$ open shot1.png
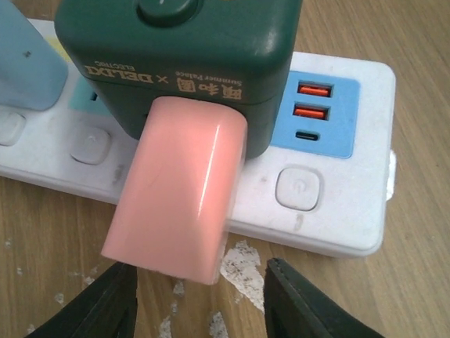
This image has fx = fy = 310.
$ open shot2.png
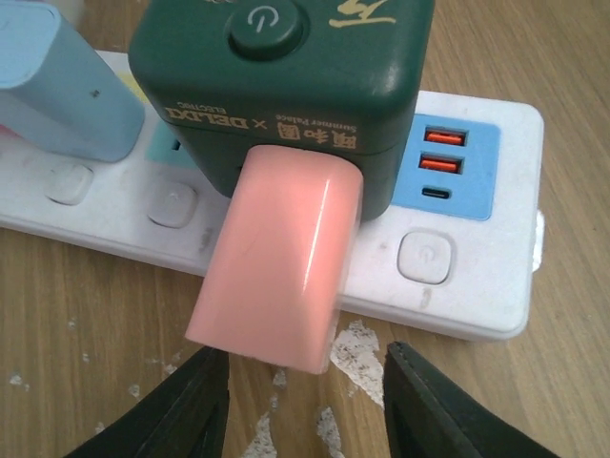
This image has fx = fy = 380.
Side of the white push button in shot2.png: right.
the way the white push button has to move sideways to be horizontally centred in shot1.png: left.
